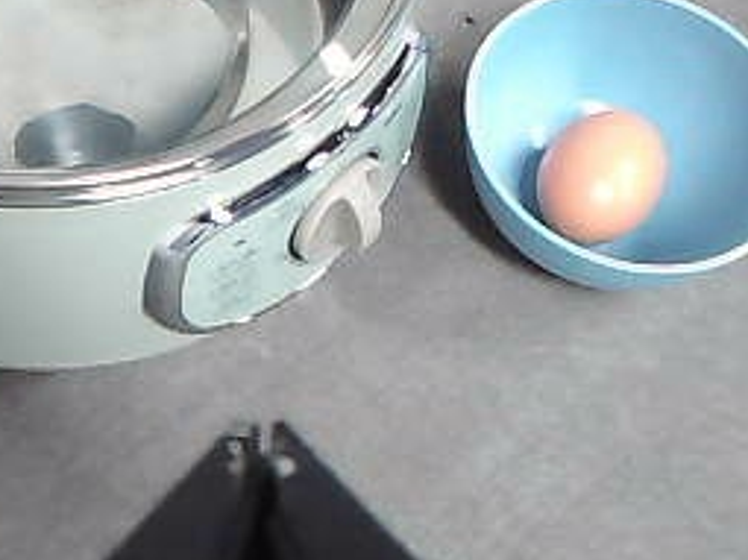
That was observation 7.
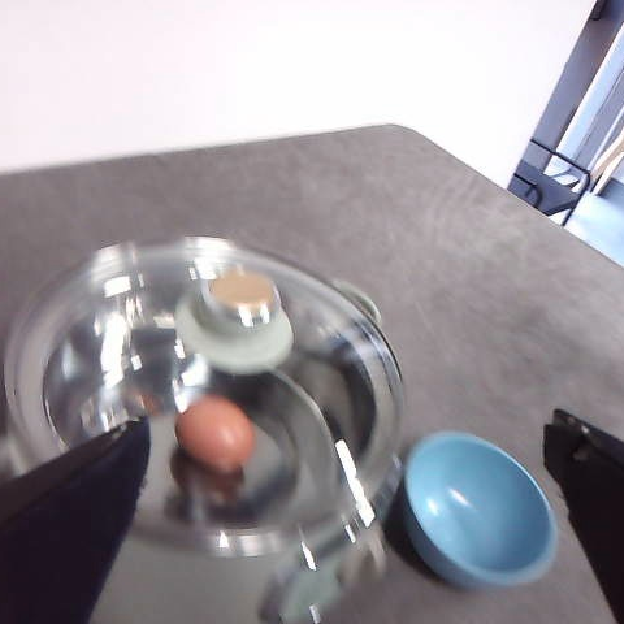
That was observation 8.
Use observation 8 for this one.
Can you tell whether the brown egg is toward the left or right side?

left

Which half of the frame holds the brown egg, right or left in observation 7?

right

